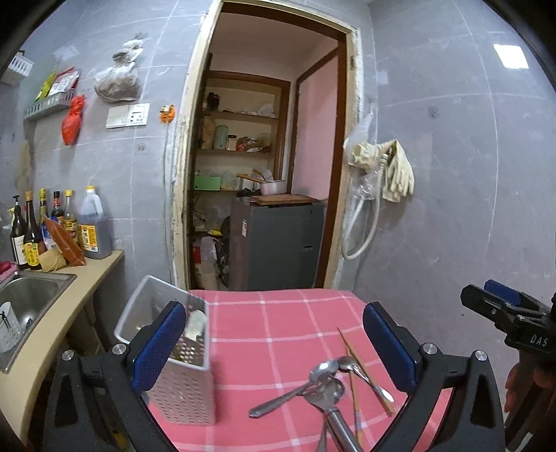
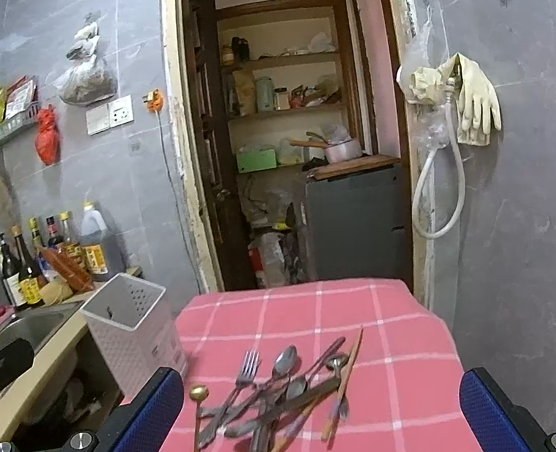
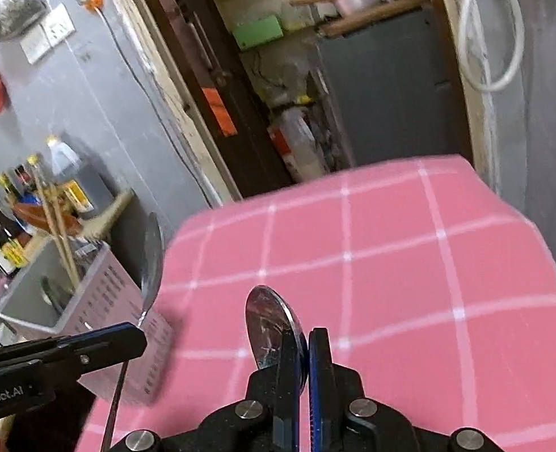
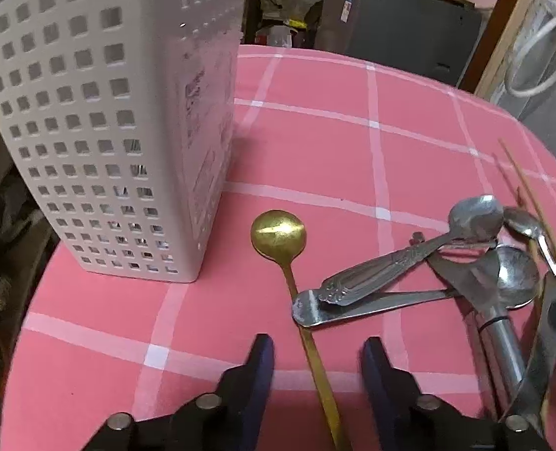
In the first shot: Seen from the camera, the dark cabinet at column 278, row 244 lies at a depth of fifty-one inches.
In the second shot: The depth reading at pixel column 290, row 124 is eighty-eight inches.
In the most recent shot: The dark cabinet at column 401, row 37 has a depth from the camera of thirty-four inches.
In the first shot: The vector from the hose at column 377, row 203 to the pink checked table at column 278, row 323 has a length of twenty-five inches.
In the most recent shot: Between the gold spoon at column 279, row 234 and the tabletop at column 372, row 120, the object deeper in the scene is the tabletop.
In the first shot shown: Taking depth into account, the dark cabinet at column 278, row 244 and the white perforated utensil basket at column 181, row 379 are forty-five inches apart.
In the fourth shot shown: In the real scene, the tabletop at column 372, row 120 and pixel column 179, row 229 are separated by eight inches, point to point.
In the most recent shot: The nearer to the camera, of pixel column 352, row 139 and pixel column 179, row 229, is pixel column 179, row 229.
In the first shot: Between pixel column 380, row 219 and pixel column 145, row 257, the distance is thirty-nine inches.
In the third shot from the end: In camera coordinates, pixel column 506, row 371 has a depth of twenty-seven inches.
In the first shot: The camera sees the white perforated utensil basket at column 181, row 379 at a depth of six inches.
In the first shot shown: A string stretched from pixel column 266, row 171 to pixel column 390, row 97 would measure fifty-six inches.
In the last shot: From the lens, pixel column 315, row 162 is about eight inches away.
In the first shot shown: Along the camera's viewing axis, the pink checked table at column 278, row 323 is sixteen inches out.
